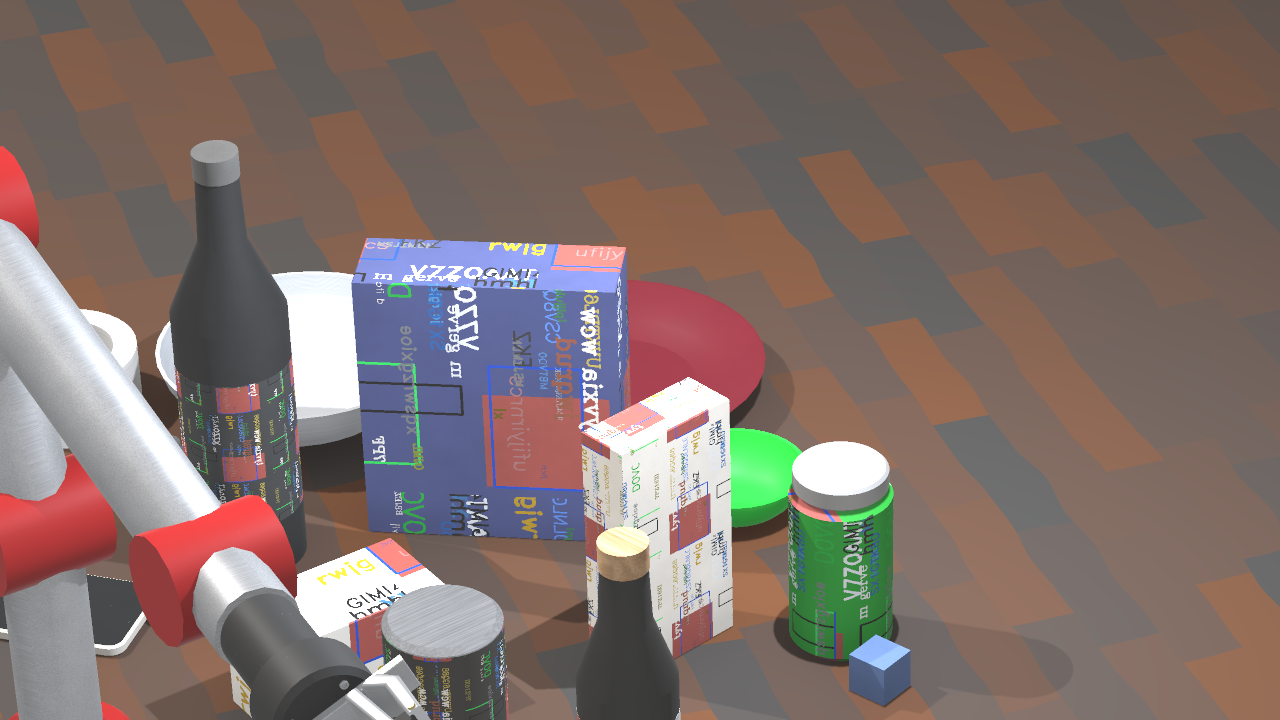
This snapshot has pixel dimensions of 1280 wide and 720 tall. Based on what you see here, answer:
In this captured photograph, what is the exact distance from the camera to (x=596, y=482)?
2565 mm

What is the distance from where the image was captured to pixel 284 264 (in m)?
3.084

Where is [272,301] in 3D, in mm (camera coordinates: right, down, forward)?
(-234, -37, 2651)

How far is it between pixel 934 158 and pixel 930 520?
49.9 centimetres

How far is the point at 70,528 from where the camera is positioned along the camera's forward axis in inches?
95.68

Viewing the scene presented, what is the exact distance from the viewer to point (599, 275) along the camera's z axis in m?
2.675

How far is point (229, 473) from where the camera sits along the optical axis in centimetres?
269.0

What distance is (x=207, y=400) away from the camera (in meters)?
2.664

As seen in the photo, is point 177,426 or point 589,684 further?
point 177,426

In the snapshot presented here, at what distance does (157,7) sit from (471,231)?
0.472 meters

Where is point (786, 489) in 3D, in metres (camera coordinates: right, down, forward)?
(0.098, 0.087, 2.791)

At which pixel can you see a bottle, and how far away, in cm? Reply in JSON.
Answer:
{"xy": [626, 640], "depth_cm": 236.6}

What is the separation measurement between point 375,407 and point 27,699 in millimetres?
346

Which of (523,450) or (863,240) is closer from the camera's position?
(523,450)

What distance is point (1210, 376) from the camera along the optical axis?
291.8 centimetres

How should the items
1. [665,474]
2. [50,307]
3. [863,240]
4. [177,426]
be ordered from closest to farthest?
1. [50,307]
2. [665,474]
3. [177,426]
4. [863,240]

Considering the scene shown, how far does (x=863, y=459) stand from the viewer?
260.0 centimetres

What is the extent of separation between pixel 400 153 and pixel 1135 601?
80.3 centimetres
